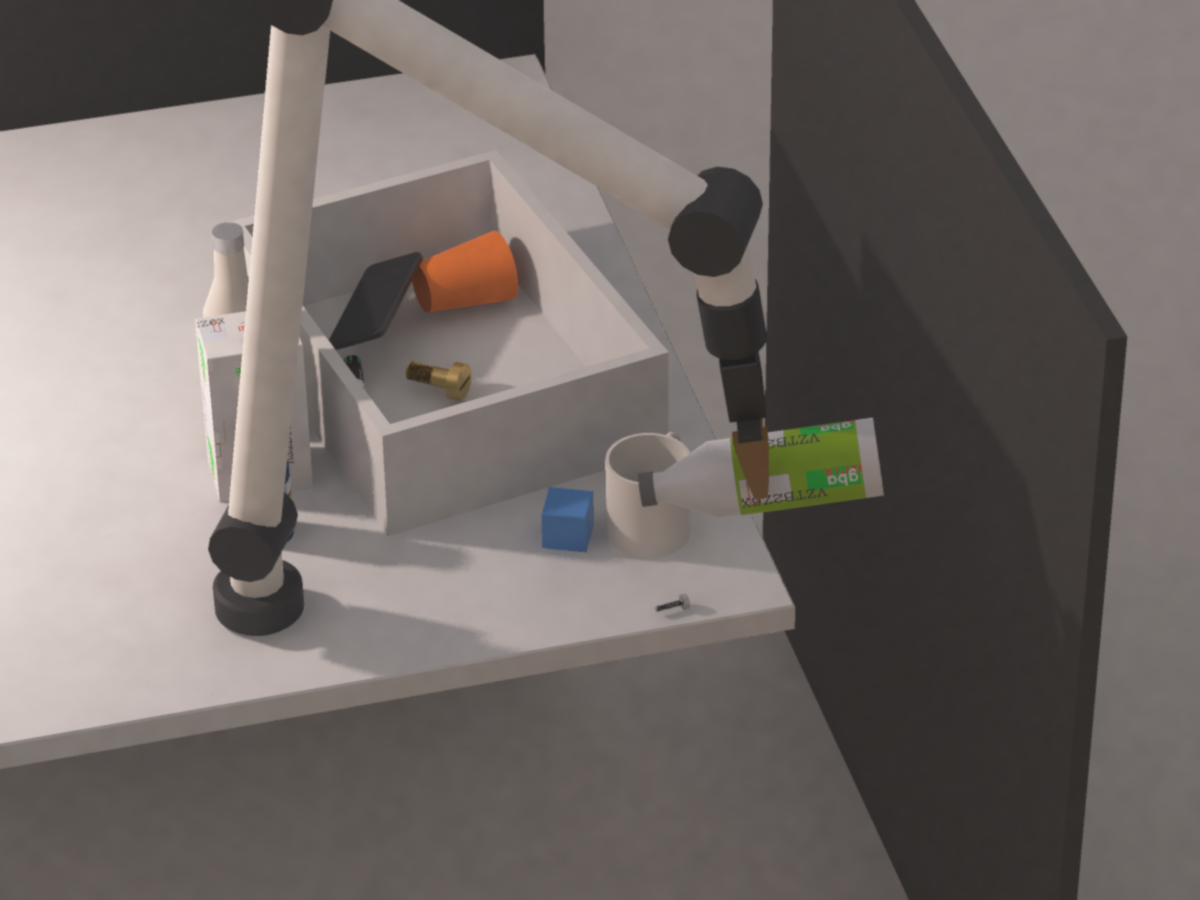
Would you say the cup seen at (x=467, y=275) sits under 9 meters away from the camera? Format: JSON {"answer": true}
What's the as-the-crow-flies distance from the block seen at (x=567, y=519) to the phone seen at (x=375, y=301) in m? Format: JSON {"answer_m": 0.38}
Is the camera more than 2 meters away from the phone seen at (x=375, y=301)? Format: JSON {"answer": true}
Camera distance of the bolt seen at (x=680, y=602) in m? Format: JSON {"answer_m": 3.58}
